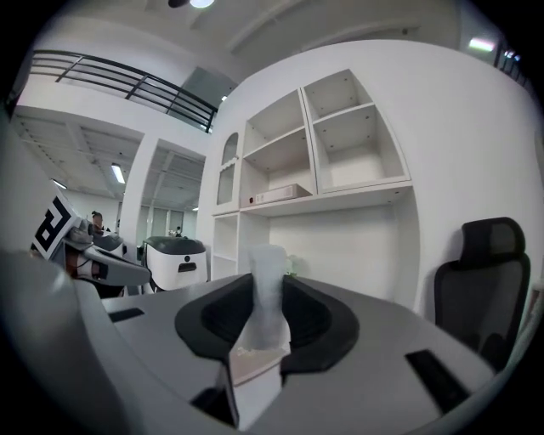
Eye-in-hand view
### Does the spot at pixel <240, 185> fall at a range of less than 1 m from the camera? True or false?
True.

### How far off is the spot at pixel <369, 126> from whoever took this picture? In m, please. Reply in plain English.
The estimated depth of the spot at pixel <369, 126> from the camera is 0.404 m.

### How far back from the lens is the spot at pixel <222, 178>? In m, please. Reply in plain English.
The camera is separated from the spot at pixel <222, 178> by 0.833 m.

### Need depth of the spot at pixel <211, 153> from the camera. In m, please. Reply in plain English.
In this image, the depth of the spot at pixel <211, 153> is roughly 1.755 m.

### Distance from the spot at pixel <240, 185> to the spot at pixel <222, 178>? In m, please. Reply in plain English.
The actual distance between the spot at pixel <222, 178> and the spot at pixel <240, 185> is close to 0.233 m.

